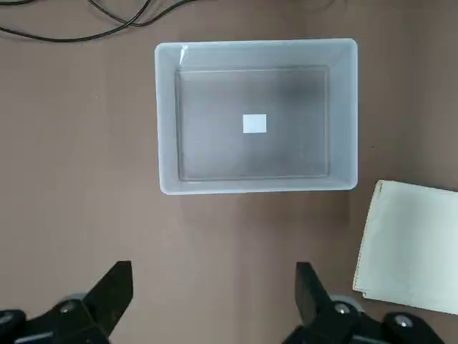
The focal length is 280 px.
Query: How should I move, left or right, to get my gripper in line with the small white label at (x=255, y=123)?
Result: Right
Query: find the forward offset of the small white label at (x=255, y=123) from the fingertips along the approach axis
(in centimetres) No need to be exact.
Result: About 41 centimeters
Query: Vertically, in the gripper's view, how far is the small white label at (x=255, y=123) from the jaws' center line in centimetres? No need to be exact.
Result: Up 10 centimeters
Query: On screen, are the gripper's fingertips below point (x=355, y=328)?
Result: No
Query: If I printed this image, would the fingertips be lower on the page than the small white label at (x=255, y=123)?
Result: Yes
